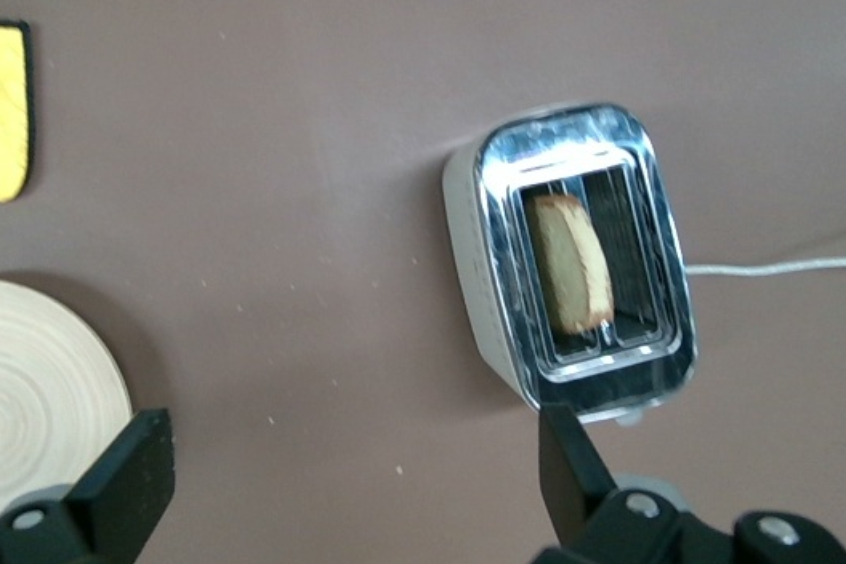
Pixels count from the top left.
### Is the cream toaster at (478, 269) at a distance of less than 50 centimetres from the tips of the gripper fingers?
yes

### Is the brown bread at (574, 263) at a distance of less than 72 centimetres from the tips of the gripper fingers?
yes

